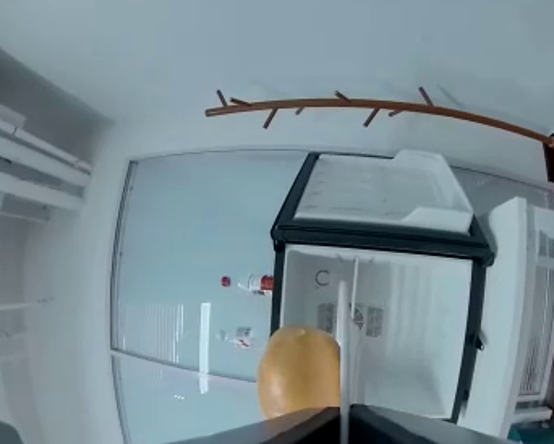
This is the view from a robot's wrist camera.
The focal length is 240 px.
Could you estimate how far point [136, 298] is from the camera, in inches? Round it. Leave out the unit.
48

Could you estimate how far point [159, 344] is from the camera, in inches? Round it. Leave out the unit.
45

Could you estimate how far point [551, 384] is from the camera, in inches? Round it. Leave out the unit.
19

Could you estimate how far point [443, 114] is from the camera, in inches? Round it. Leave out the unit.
31

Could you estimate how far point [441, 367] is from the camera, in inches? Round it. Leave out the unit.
17

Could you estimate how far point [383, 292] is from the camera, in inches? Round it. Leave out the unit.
25

